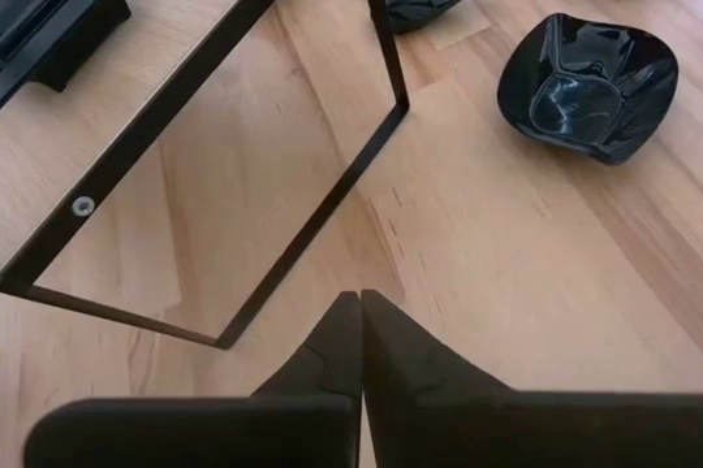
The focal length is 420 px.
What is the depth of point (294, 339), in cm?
24.8
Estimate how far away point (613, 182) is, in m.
0.229
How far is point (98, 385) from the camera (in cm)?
27.8
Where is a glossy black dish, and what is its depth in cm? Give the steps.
Location: (590, 76)
Endpoints: (511, 57), (666, 111)
Size in pixels = √((666 − 511)² + (111 − 57)²) = 164 px
Actual size ≈ 8.5 cm
Distance = focal length × actual size ÷ size in pixels = 420 × 8.5 ÷ 164 = 21.8 cm
